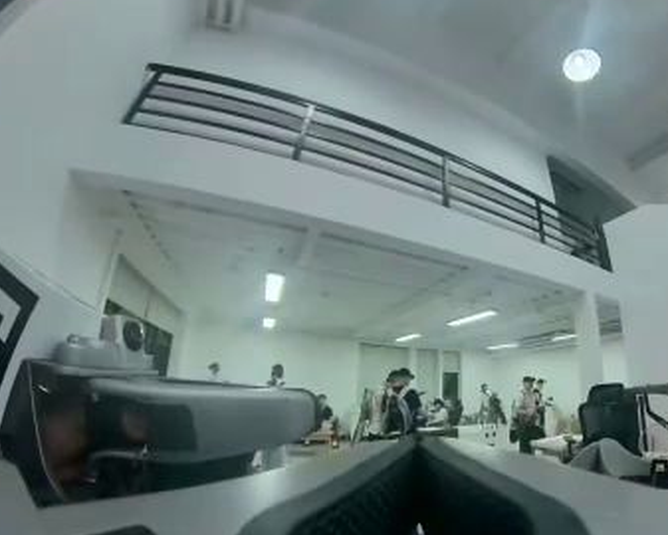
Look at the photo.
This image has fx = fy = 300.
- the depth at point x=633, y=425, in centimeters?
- Approximately 155.4 cm
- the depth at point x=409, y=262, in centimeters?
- Approximately 350.0 cm
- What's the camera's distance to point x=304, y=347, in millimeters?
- Approximately 6450 mm
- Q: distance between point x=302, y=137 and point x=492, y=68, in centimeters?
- Approximately 361.1 cm
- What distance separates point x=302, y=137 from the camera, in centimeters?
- Approximately 288.6 cm
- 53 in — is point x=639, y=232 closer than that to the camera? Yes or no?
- No
